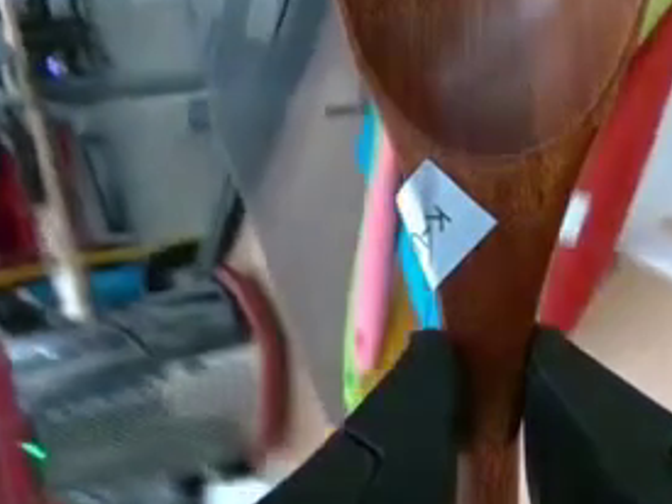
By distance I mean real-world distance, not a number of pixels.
(1) The point at (x=467, y=196) from the point at (x=482, y=143), distance?
Solution: about 0.6 cm
(2) Camera distance of the point at (x=467, y=196)?
Solution: about 9.1 cm
(3) Camera distance of the point at (x=411, y=81)?
Solution: about 9.4 cm
(4) How far is the point at (x=28, y=148) from the point at (x=445, y=67)?
Solution: about 254.8 cm
(5) Work out whether the point at (x=445, y=67) or the point at (x=416, y=316) is the more distant one.
Solution: the point at (x=416, y=316)
(6) How far into the scene is the point at (x=514, y=47), counting from the camera?
Solution: about 8.9 cm
(7) Which is the more faraway one, the point at (x=482, y=143) or the point at (x=28, y=148)?
Solution: the point at (x=28, y=148)
